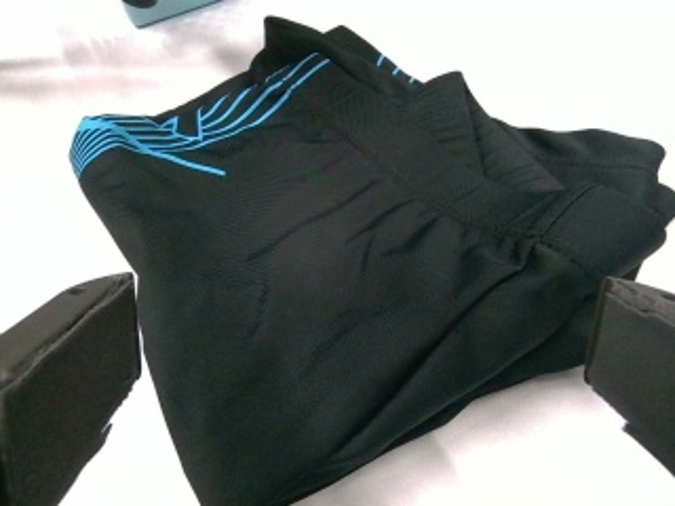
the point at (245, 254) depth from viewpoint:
16 cm
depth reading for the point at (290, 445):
12 cm
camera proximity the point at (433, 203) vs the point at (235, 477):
The point at (235, 477)
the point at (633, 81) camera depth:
25 cm
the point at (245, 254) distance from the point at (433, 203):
7 cm
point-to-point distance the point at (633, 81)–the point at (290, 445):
25 cm
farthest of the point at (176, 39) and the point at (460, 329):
The point at (176, 39)
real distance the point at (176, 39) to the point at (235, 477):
30 cm
